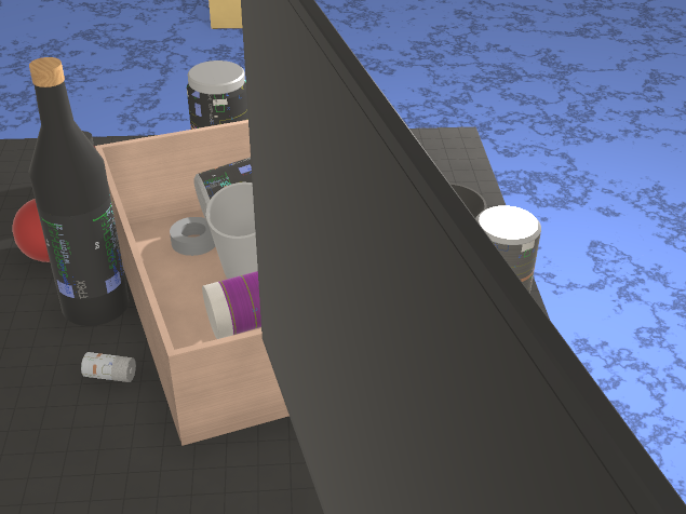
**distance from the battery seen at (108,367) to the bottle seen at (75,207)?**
The distance is about 16.9 cm.

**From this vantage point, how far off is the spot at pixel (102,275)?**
The spot at pixel (102,275) sits about 100.2 cm away.

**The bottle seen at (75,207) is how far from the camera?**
The bottle seen at (75,207) sits about 94.0 cm away.

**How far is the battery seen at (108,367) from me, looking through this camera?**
94.9 cm from the camera.

